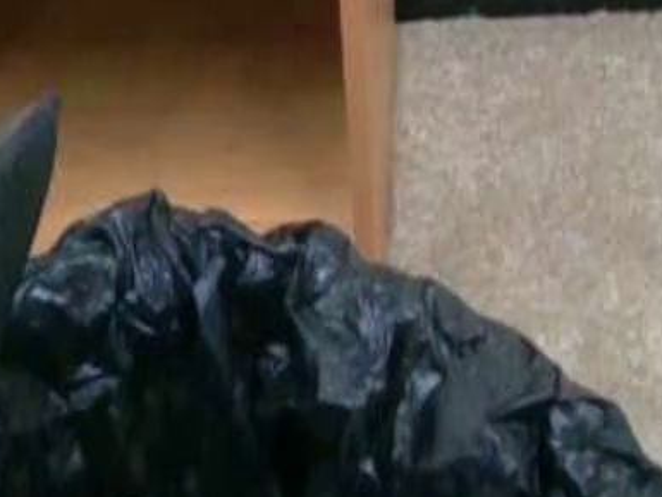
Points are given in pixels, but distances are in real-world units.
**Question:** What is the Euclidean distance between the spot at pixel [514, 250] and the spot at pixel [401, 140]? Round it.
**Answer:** ~0.13 m

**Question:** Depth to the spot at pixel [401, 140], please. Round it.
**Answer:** ~0.71 m

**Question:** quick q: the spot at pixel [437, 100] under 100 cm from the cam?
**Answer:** yep

